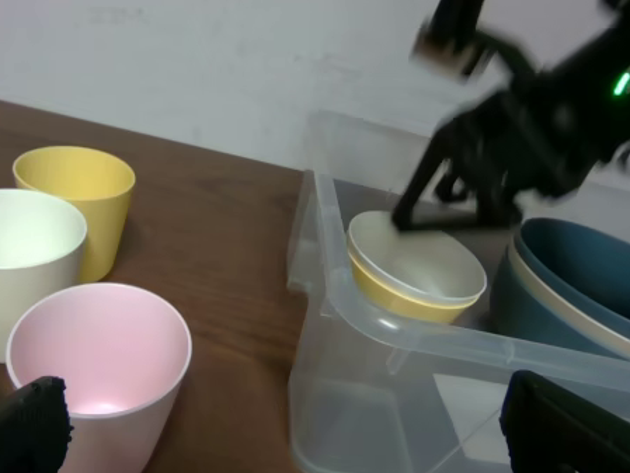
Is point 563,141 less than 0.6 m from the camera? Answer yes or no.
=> yes
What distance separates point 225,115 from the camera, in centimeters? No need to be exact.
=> 57 cm
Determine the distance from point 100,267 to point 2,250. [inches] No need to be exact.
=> 3 in
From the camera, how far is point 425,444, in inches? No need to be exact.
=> 10 in
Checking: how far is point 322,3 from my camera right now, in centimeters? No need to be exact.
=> 51 cm
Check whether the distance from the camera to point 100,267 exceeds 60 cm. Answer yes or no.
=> no
